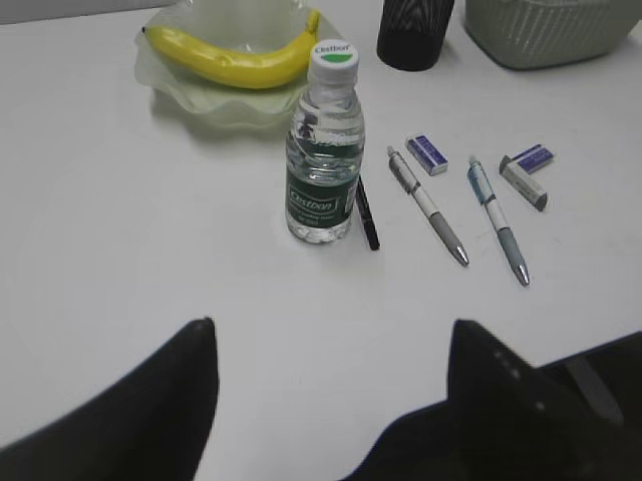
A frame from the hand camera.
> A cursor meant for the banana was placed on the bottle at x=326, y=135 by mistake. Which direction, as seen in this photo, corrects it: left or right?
Left.
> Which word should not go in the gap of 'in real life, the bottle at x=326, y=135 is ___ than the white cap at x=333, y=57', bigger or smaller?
Smaller.
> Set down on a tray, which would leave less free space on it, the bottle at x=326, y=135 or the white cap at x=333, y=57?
The bottle.
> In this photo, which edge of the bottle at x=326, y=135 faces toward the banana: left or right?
Left.
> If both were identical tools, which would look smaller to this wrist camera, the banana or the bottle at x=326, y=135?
The banana.
